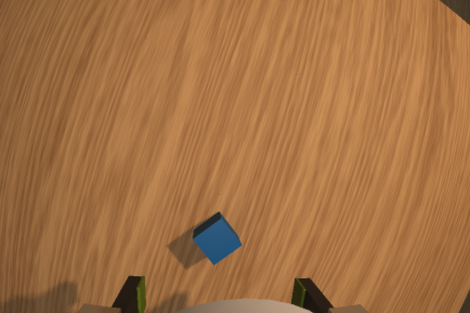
Where do I need to move, side to side and up and down, to be pointing at the spot at pixel (x=314, y=125), in cm? Reply in plain English.
Answer:
Relative to where the gripper currently aims, the spot at pixel (x=314, y=125) lies 9.0 cm to the right and 10.7 cm up.
Is the cube beyond where the jaws end up after a 15 cm advance along their pointing direction?
Answer:
no
how far do I still have to push forward to be even with the spot at pixel (x=314, y=125)
In cm, please. Reply in plain English.
Answer:
Measured along the approach axis, the fingertips are short of the spot at pixel (x=314, y=125) by 9.0 cm.
Seen from my wrist camera, is the cube above or below my line, and how far, in cm? Reply in plain English.
Answer:
On the wrist cam picture, the cube is away from where the fingers aim, vertically, by 1.6 cm up.
